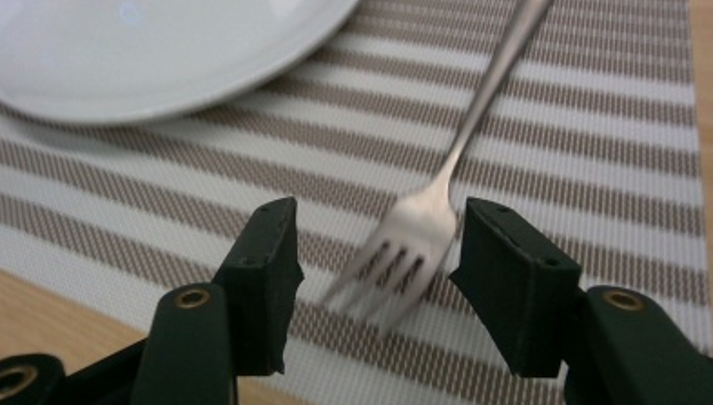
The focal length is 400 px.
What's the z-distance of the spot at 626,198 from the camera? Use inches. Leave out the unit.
5.2

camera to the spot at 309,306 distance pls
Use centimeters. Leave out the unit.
12.1

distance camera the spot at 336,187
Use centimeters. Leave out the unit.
14.3

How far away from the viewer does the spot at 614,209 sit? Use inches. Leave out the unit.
5.1

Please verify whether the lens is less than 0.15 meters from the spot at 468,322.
Yes.

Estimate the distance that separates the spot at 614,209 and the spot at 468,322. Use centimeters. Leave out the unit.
6.2

